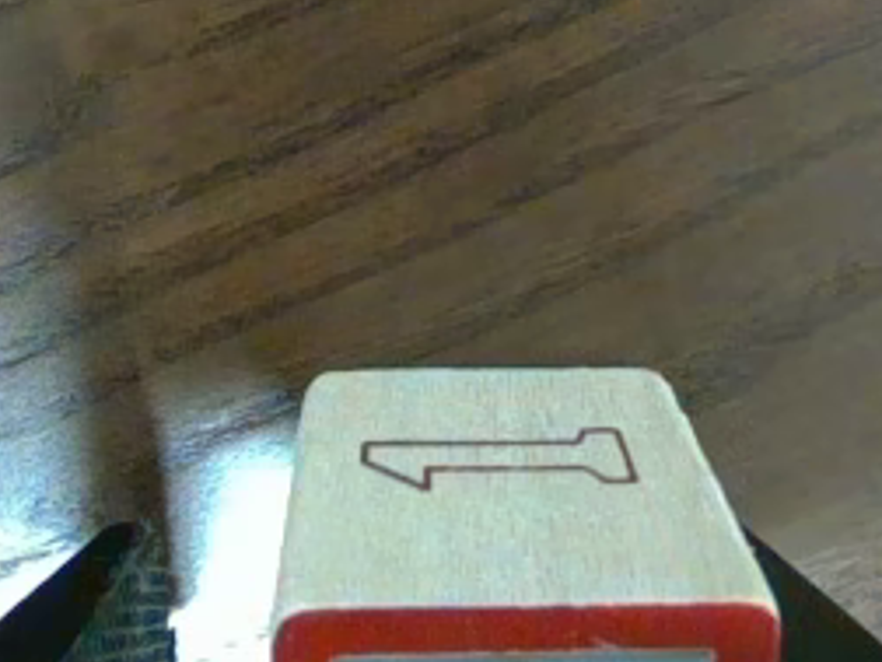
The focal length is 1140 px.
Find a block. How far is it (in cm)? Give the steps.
Location: (530, 628)
Opposite edges: (278, 598), (768, 598)
Apparent size = 768 - 278 = 490 px
True size ~ 2.8 cm
Distance from the camera = focal length * true size / apparent size = 1140 * 2.8 / 490 = 6.5 cm
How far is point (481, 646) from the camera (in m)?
0.065
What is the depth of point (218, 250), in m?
0.089
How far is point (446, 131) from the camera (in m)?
0.086
